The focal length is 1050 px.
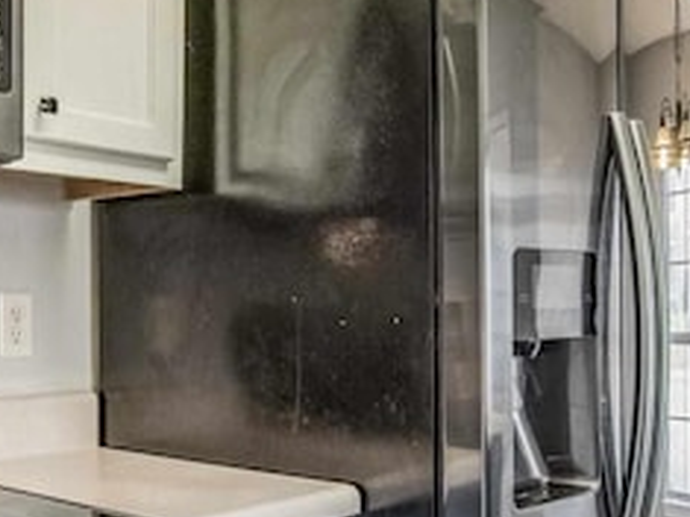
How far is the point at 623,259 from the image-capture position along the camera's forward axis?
1.80 metres

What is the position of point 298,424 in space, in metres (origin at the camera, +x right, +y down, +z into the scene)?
(-0.08, 0.27, 1.68)

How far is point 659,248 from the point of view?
1.88 meters

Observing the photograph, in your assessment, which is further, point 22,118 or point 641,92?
point 641,92

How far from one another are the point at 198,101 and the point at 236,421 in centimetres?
56

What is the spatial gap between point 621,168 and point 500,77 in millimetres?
347

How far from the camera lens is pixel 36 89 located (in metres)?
1.53

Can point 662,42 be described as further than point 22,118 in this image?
Yes

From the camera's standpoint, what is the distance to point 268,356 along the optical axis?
1.72 metres

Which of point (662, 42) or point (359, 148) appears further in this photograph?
point (662, 42)

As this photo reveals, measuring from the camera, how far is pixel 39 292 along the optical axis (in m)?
1.91

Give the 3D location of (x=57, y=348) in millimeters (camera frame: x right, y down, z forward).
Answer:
(-544, 168, 1928)

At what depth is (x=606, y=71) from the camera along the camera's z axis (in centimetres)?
183

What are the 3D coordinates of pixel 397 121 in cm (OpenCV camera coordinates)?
(7, -20, 159)

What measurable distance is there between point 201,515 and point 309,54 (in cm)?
76

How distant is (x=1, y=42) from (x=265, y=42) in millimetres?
486

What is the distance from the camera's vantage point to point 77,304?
1.97 m

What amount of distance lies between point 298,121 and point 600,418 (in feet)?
2.23

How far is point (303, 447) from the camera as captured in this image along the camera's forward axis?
65.8 inches

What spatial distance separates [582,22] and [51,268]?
101 cm

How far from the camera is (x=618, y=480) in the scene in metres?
1.77
